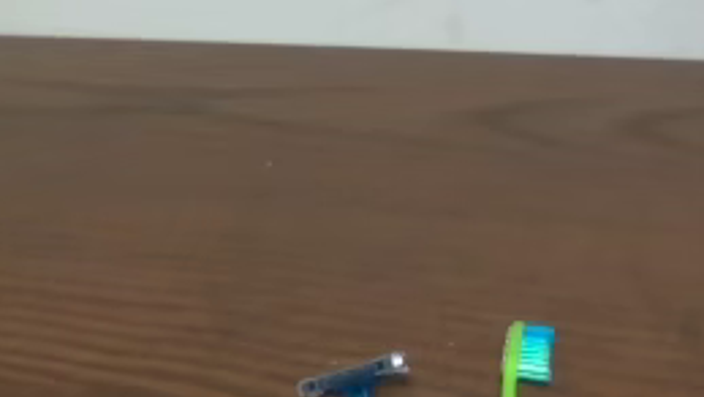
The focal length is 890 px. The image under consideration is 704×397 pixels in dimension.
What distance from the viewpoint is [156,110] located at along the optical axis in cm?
55.6

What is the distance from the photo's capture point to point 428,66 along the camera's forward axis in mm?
600

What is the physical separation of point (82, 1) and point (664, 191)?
43.4 cm

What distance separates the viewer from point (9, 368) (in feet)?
1.167

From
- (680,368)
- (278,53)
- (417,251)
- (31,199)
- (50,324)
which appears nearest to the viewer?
(680,368)

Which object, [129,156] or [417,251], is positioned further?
[129,156]

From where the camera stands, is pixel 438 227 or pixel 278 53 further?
pixel 278 53

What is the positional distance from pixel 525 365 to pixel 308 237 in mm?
133

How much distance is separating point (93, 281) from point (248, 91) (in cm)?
20.9

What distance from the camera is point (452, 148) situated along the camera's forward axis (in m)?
0.502

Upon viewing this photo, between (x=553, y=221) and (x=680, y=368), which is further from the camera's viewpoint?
(x=553, y=221)

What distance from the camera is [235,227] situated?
440mm

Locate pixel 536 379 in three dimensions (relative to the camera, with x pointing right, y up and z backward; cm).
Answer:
(7.0, -6.9, -34.0)

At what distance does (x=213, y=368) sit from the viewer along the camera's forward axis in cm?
35.3

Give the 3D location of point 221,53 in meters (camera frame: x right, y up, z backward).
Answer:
(-0.094, 0.105, -0.631)

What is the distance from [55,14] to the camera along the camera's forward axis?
0.661 m

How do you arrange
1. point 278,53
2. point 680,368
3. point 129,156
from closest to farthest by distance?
1. point 680,368
2. point 129,156
3. point 278,53

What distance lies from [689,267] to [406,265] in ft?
0.415

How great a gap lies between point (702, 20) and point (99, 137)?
0.392 m

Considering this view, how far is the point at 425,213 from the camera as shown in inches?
17.50

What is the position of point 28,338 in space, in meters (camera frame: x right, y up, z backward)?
(-0.138, -0.060, -0.372)

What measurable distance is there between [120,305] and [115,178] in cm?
11.7

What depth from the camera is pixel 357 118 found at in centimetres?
53.5
